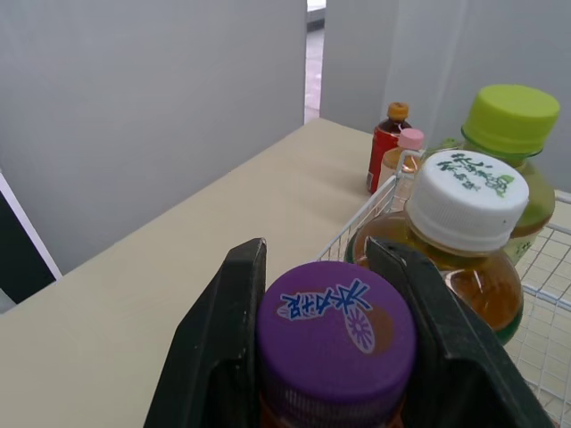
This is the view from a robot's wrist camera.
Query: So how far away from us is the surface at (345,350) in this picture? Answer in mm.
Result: 61mm
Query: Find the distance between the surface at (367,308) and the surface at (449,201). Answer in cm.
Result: 4.2cm
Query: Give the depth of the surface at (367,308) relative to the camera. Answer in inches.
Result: 2.7in
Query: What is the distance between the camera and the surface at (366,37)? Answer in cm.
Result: 80.1cm
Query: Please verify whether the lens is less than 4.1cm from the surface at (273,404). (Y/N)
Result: N
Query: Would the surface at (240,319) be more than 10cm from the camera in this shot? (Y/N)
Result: N
